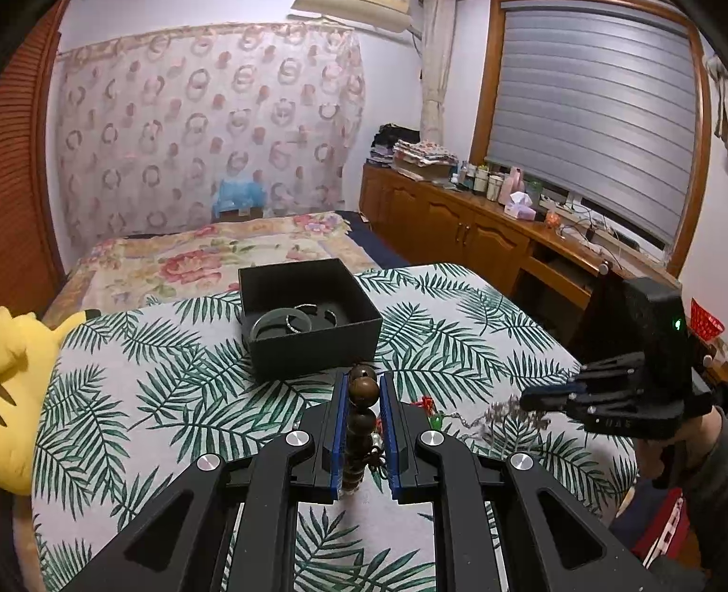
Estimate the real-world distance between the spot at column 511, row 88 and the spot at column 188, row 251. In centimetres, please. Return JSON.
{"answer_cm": 210}
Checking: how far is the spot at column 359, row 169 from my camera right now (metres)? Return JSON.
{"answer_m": 2.21}
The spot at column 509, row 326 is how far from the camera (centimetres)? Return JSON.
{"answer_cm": 39}
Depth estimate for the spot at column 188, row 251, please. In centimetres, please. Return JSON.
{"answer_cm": 107}
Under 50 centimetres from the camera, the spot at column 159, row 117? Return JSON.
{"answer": false}
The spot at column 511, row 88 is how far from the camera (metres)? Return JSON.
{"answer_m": 1.37}
